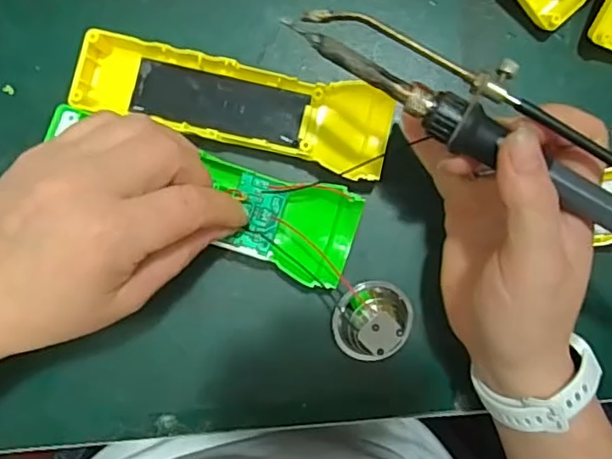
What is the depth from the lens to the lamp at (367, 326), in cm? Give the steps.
Edge pixels: (331, 319), (413, 319)
Physical size across the view ≈ 4.3 cm
Apparent size = 413 - 331 = 82 px
Focal length ≈ 590 px
Distance = focal length * physical size / apparent size = 590 * 4.3 / 82 = 30.9 cm
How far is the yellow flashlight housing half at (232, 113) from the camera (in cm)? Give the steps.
Edge pixels: (77, 57), (388, 140)
Physical size across the view ≈ 17.2 cm
Apparent size = sqrt((388 - 77)^2 + (140 - 57)^2) = 322 px
Distance = focal length * physical size / apparent size = 590 * 17.2 / 322 = 31.5 cm
